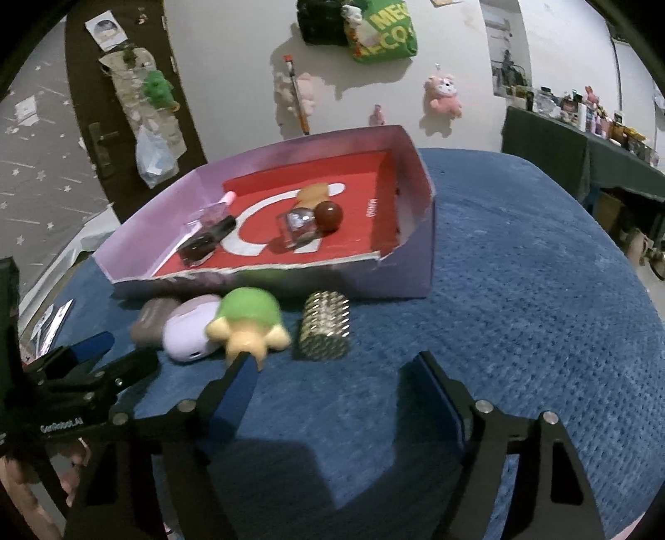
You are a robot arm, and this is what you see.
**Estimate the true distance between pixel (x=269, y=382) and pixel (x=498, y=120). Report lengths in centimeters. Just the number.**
167.0

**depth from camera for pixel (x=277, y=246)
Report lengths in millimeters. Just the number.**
227

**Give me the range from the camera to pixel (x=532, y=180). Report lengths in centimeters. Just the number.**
25.5

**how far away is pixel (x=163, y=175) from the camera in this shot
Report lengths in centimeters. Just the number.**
86.7

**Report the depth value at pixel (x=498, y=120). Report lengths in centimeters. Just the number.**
100.0

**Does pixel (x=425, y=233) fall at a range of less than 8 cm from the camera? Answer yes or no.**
no

